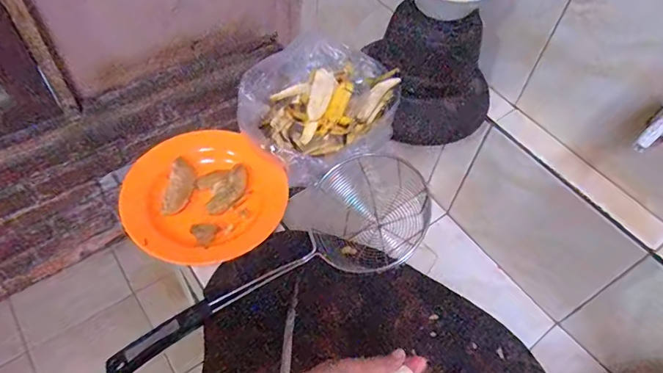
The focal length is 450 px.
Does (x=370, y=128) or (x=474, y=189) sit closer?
(x=370, y=128)

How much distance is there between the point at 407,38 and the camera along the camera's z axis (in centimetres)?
67.9

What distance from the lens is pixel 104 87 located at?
108.2 cm

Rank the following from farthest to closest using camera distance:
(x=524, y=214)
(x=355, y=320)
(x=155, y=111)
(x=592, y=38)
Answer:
1. (x=155, y=111)
2. (x=524, y=214)
3. (x=592, y=38)
4. (x=355, y=320)

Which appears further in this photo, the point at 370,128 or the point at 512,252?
the point at 512,252

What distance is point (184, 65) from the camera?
1.183m

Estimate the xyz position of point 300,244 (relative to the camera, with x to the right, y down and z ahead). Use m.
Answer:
(-0.038, 0.071, 0.554)

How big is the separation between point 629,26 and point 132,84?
3.380ft

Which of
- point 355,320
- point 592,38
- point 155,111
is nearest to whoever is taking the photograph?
point 355,320

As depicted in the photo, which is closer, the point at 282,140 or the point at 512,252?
the point at 282,140

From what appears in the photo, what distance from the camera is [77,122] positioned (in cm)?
109.0

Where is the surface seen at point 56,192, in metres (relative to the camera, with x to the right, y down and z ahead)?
(-0.694, 0.014, 1.146)

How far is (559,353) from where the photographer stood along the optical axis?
32.01 inches

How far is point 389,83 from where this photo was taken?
2.192ft

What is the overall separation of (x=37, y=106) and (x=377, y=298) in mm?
922

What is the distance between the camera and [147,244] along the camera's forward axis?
0.549 metres

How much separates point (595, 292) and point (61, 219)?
4.114 ft

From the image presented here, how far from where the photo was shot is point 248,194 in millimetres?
627

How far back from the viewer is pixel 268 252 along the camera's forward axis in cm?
55.4

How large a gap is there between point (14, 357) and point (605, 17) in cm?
149.1

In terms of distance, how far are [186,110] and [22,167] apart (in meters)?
0.407

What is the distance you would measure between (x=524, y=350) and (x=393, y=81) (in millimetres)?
394

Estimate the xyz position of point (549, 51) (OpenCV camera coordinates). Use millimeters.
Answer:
(330, -203, 686)
